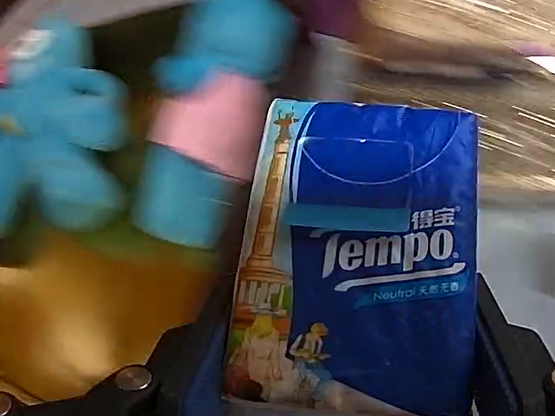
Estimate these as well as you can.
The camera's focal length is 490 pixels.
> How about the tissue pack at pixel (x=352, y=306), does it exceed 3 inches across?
No
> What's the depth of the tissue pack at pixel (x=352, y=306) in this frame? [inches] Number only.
3.6
